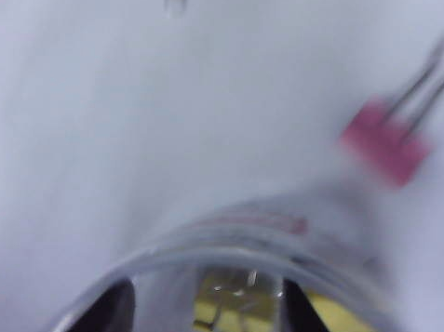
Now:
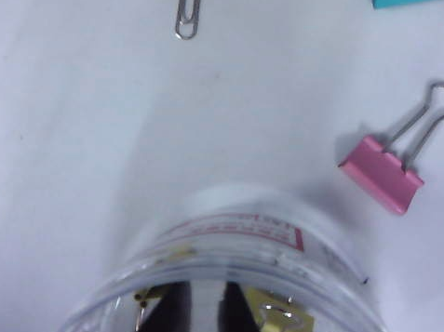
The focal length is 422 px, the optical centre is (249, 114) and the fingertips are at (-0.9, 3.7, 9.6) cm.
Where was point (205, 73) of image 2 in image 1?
[197, 47]
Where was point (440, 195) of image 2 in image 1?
out of view
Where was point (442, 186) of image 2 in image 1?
out of view
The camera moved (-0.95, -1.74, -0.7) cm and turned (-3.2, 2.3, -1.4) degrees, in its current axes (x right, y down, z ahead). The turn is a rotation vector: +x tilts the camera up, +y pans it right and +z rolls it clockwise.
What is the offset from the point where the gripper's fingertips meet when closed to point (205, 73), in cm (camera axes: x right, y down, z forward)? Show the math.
Same point in image 1: (197, 47)
Lens distortion: small
With the camera's turn undone = (197, 47) rotated by (3.2, -2.3, 1.4) degrees = (181, 21)
Parallax in y = 21 - 73 = -52 px
Pixels from centre = 21 - 114 = -93 px
Depth = (focal length × move down - pixels from centre × move ahead) / parallax = (422 × (-1.74) - (-93) × (-0.7)) / (-52) = (-734.28 - 65.1) / (-52) = -799.38 / (-52) = 15.4 cm
Right of the camera = (x - centre x) × depth / focal length = (205 - 249) × 15.4 / 422 = -1.6 cm
Down from the camera = (y - centre y) × depth / focal length = (73 - 114) × 15.4 / 422 = -1.5 cm
Offset = (right, down, depth) - fingertips = (-1.6, -1.5, 15.4) - (-0.9, 3.7, 9.6) = (-0.7, -5.2, 5.8) cm
If I closed now, would that point be between the fingertips? no
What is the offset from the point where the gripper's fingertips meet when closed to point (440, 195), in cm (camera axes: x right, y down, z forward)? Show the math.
Same point in image 1: out of view, so can't triangulate
Depth by eye ≈ 15.2 cm
Right of the camera = (x - centre x) × depth / focal length = (440 - 249) × 15.2 / 422 = 6.9 cm
Down from the camera = (y - centre y) × depth / focal length = (195 - 114) × 15.2 / 422 = 2.9 cm
Offset = (right, down, depth) - fingertips = (6.9, 2.9, 15.2) - (-0.9, 3.7, 9.6) = (7.8, -0.8, 5.6) cm
If I closed now, would that point be between the fingertips? no
